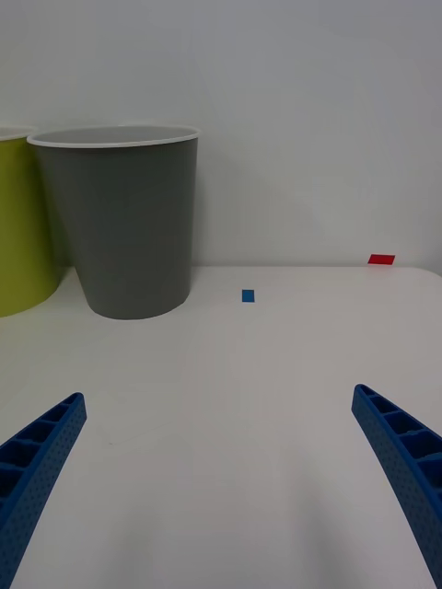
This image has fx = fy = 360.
Prompt: Order the spot at pixel (x=250, y=23) and the spot at pixel (x=292, y=409) by distance to the camera: which is closest?
Response: the spot at pixel (x=292, y=409)

Prompt: Work out how far the spot at pixel (x=311, y=504) is from the camera's viewpoint.
Response: 10.9 inches

Prompt: Is the spot at pixel (x=316, y=282) farther from the camera than the spot at pixel (x=68, y=214), or is it the other way around?
Response: the spot at pixel (x=316, y=282)

Prompt: Find the depth of the spot at pixel (x=241, y=288).
Response: 22.6 inches

Prompt: What's the camera depth reading for the spot at pixel (x=185, y=126)?
Response: 19.8 inches

